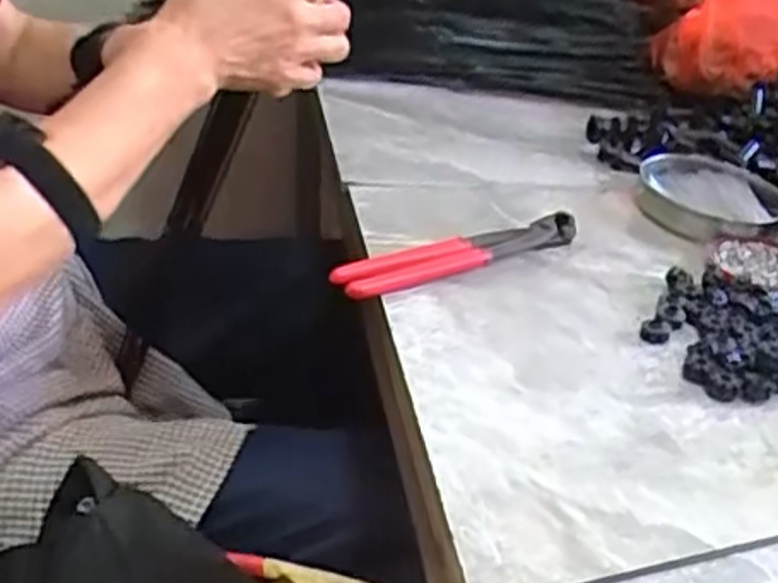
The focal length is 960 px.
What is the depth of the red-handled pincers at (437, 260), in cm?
67.1
